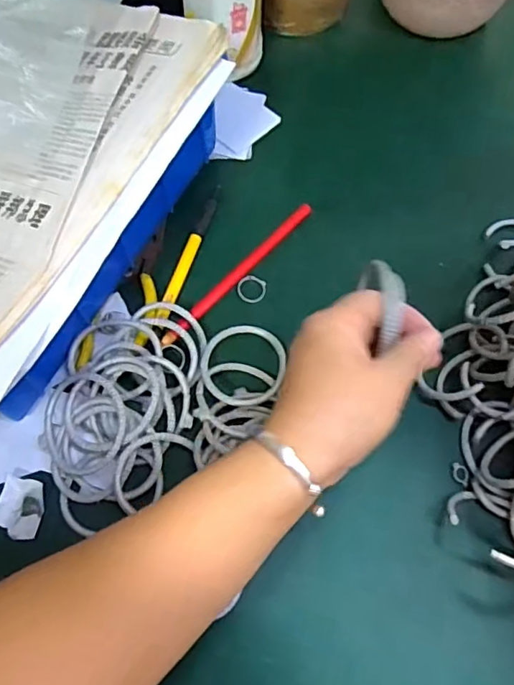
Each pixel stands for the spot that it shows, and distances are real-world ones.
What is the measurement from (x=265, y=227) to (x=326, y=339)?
0.18 metres

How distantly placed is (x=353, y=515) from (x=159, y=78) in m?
0.30

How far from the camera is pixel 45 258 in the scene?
0.967ft

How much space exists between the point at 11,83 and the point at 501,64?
0.42 m

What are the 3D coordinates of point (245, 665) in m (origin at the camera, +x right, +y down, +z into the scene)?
(-0.007, 0.184, 0.309)

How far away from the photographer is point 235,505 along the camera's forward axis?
24.5cm

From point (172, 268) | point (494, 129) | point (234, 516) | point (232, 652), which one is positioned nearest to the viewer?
point (234, 516)

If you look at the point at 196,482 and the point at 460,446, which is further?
the point at 460,446

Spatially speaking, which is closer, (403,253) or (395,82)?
(403,253)

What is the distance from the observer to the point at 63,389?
0.35 meters

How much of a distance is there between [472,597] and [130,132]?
1.125 feet

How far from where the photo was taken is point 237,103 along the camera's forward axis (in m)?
0.48

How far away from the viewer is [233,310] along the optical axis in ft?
1.32

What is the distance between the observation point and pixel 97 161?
31.9cm

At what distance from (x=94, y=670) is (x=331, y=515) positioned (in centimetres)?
16.4

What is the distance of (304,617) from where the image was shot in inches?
12.61

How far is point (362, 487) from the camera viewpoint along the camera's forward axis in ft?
1.15

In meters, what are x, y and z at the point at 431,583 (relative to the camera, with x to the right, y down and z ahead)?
(0.105, 0.146, 0.333)

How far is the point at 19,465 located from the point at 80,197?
175 millimetres

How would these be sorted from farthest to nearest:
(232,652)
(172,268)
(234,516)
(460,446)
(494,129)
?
(494,129)
(172,268)
(460,446)
(232,652)
(234,516)

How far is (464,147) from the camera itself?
47.4 centimetres

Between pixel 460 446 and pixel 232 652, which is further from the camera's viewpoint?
pixel 460 446

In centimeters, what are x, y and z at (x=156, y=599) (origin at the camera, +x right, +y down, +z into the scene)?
(-4.4, 11.2, 23.6)
